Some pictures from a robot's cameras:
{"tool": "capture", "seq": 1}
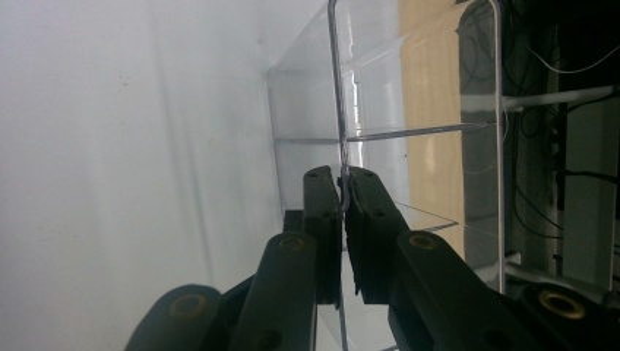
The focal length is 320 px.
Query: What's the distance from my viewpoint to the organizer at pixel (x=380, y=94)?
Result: 22.8 cm
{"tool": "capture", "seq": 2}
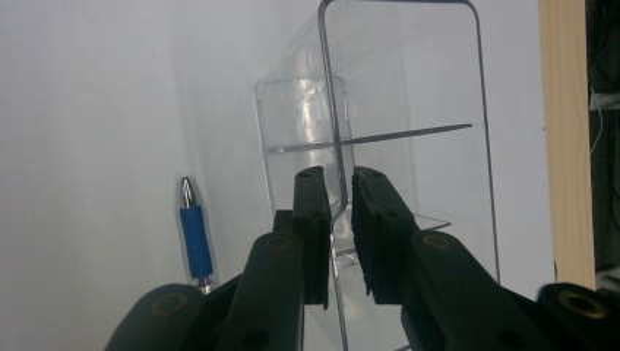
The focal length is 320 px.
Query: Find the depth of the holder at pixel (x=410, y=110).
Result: 22.9 cm
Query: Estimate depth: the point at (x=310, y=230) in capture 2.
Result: 7.8 cm
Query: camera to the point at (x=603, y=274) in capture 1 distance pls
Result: 123.0 cm
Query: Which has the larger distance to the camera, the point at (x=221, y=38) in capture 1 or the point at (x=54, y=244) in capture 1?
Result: The point at (x=221, y=38) in capture 1
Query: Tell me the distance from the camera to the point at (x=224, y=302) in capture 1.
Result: 5.9 cm
